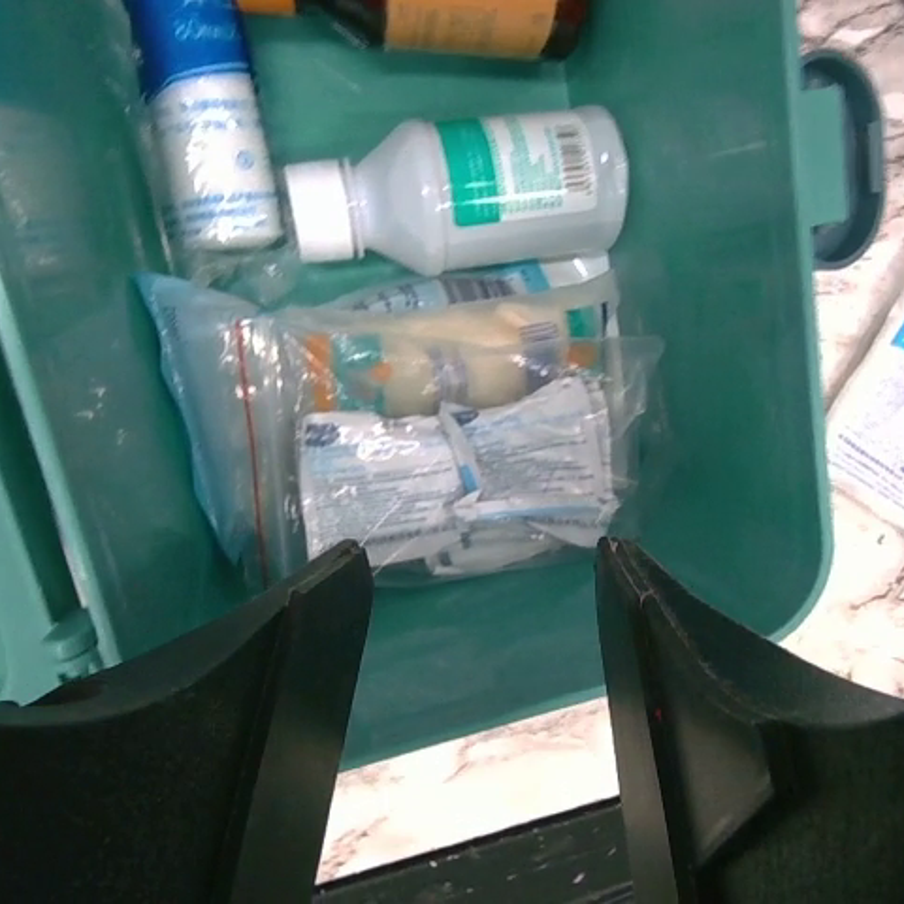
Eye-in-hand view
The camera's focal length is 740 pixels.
What's the spatial distance between the brown bottle at (520, 29) and the white bottle at (500, 189)?
Answer: 49mm
How much jaw opening does the white bottle at (500, 189) require?
Answer: 41mm
how long the white bottle at (500, 189) is?
Answer: 100mm
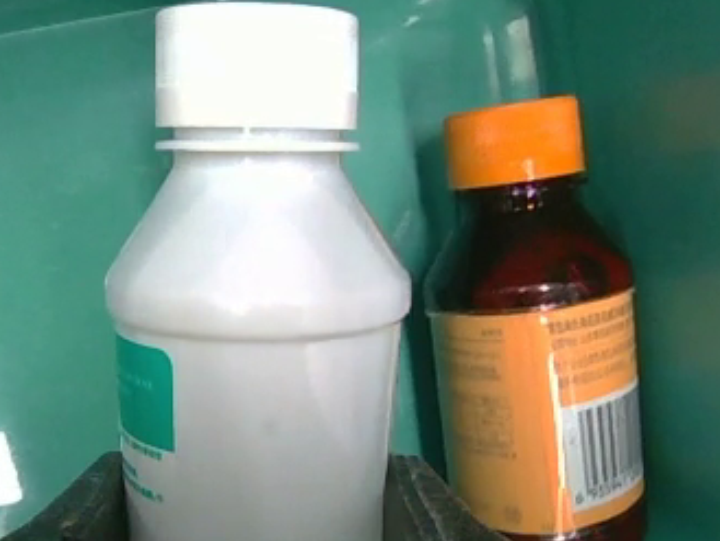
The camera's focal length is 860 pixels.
What's the spatial distance between the white bottle at (259, 292) and the glossy amber bottle at (530, 281)?
Answer: 79mm
How much jaw opening does the lid at (235, 62) require?
Answer: 15mm
how long the orange cap at (511, 143) is?
Answer: 27mm
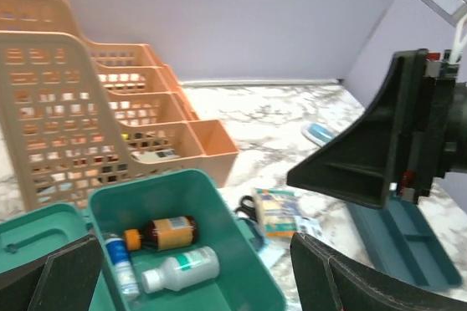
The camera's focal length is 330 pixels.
What's the spatial distance between the orange cap at (133, 239) and the white plastic bottle at (188, 268)?
Answer: 85mm
How much jaw opening does the white plastic bottle at (188, 268) require?
Answer: 42mm
how long the white plastic bottle at (188, 268) is?
Answer: 103mm
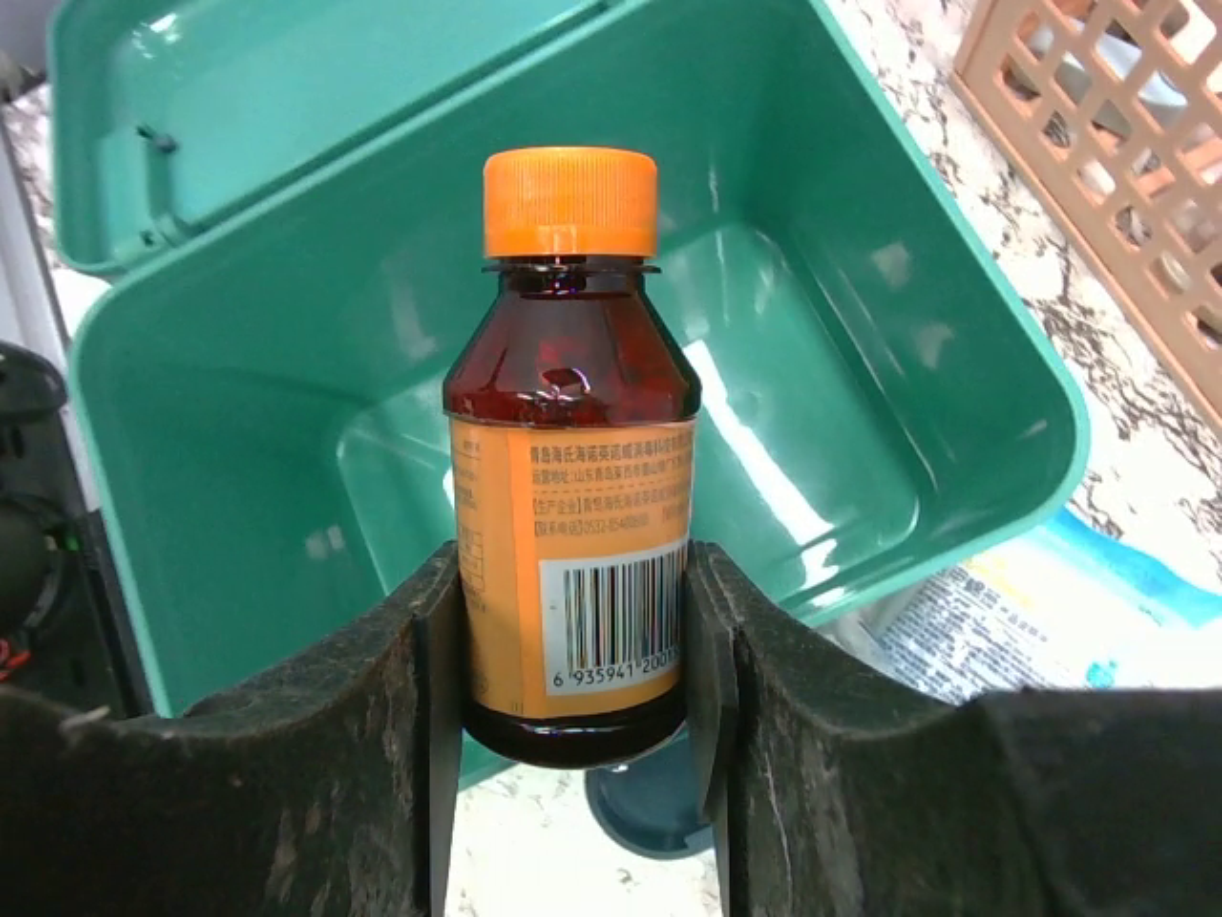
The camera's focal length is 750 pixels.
What's the spatial distance between the glossy amber bottle at (569, 396) and the lid at (193, 104)?
Answer: 365mm
How much jaw opening does the glossy amber bottle at (569, 396) require?
Answer: 38mm
how long the glossy amber bottle at (569, 396) is?
Answer: 94mm
